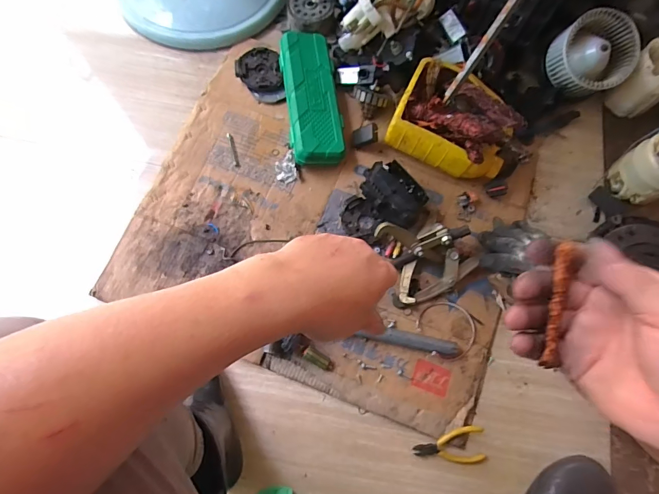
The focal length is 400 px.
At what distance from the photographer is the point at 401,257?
2.435ft

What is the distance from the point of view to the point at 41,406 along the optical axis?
0.574 ft

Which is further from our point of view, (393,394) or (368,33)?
(368,33)

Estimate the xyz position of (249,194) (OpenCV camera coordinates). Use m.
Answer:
(-0.156, -0.102, 0.772)

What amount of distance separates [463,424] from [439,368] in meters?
0.10

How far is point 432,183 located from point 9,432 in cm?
74.5

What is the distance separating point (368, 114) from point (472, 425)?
2.043 ft

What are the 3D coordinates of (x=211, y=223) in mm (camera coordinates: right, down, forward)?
(-226, -45, 757)

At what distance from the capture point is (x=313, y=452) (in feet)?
2.14

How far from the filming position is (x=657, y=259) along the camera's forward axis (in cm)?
74.3

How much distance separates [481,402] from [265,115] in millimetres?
688

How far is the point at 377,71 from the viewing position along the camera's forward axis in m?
0.80

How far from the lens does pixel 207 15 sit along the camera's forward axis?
0.88 meters

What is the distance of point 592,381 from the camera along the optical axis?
0.833ft

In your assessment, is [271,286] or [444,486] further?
[444,486]

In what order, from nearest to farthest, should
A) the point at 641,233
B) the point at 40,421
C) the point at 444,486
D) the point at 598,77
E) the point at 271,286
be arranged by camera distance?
the point at 40,421, the point at 271,286, the point at 444,486, the point at 641,233, the point at 598,77

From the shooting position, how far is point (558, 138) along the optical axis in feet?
2.80

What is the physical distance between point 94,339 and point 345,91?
773 mm

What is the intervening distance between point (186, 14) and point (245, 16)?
5.05 inches

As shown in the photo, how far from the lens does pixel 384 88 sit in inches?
32.46

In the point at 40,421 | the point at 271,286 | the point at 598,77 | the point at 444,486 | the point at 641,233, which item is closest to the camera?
the point at 40,421

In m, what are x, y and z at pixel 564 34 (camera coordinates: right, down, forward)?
(0.469, -0.425, 0.792)
